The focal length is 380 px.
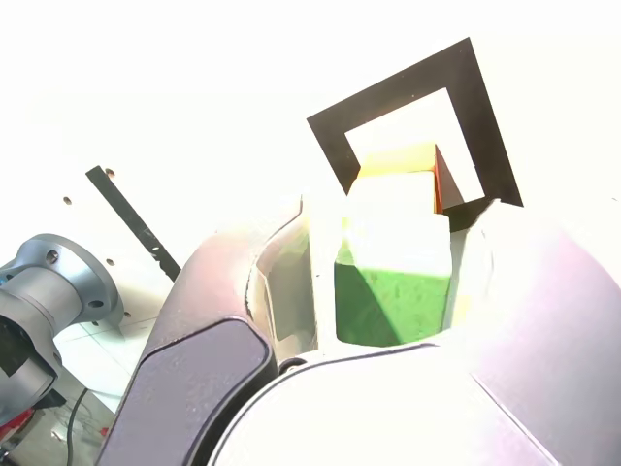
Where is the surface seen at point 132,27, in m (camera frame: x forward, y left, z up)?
(0.231, 0.108, 0.127)

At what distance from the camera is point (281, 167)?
0.26 metres

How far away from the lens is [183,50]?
231mm

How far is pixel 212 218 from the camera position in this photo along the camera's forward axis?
296 millimetres

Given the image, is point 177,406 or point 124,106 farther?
point 124,106

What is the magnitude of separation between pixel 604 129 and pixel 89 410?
2919mm

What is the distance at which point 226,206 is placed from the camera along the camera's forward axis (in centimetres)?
28.6

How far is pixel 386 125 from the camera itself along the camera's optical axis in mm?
222

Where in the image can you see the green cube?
(394, 263)

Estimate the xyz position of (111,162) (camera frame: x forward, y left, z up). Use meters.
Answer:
(0.293, 0.153, 0.055)

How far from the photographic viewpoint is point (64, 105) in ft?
0.91

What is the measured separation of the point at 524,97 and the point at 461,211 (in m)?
0.07

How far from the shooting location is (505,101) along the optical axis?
0.20 m

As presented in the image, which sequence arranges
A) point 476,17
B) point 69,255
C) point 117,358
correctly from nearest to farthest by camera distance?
point 476,17 → point 69,255 → point 117,358

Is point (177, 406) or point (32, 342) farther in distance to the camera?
point (32, 342)

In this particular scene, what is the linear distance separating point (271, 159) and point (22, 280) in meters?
0.27

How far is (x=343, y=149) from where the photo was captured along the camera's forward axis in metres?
0.24

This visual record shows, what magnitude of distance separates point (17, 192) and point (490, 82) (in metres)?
0.39
